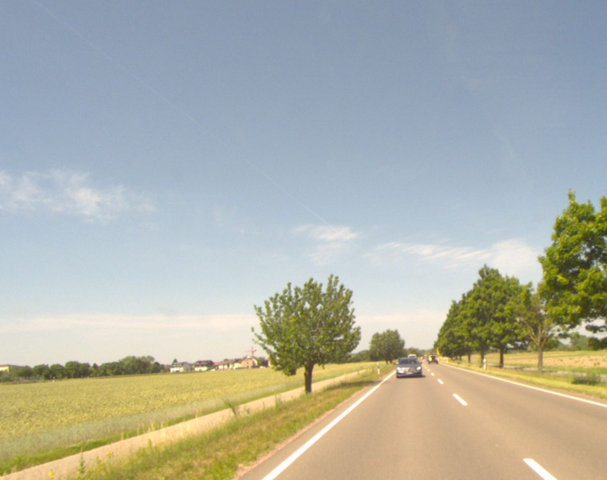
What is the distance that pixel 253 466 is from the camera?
7.38 meters

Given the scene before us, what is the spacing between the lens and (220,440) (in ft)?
35.8

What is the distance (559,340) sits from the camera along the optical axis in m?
31.1

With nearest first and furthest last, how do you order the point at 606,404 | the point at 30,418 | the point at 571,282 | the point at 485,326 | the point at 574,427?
the point at 574,427
the point at 606,404
the point at 571,282
the point at 30,418
the point at 485,326

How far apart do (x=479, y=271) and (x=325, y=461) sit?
151ft

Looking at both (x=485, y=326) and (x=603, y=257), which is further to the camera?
(x=485, y=326)

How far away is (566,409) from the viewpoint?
11767 mm

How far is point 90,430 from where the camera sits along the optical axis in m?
20.2

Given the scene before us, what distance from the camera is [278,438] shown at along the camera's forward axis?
9941 mm

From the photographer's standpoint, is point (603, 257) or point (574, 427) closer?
point (574, 427)

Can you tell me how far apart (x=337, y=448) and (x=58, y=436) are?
14.2 metres

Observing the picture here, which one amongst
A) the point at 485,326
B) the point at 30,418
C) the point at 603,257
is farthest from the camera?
the point at 485,326

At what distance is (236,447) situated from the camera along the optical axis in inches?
368

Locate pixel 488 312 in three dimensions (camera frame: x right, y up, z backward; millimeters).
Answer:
(19258, -7019, -48074)

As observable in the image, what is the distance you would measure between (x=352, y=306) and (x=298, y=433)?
19.1 metres

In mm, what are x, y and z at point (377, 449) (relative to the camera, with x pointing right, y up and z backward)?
(1278, -3642, -8060)

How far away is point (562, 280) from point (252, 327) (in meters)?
16.5

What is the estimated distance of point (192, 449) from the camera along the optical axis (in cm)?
998

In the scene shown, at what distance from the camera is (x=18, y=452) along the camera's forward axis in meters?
16.8

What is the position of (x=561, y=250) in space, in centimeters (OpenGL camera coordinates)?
(1038, -17, -1850)

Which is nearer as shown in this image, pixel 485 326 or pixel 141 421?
pixel 141 421

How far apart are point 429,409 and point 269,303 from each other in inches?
556

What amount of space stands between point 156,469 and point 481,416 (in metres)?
7.81
